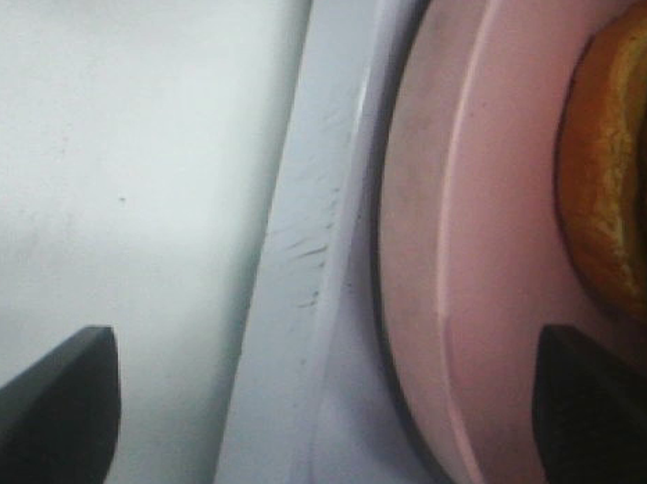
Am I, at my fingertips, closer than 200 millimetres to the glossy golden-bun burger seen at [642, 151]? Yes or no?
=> yes
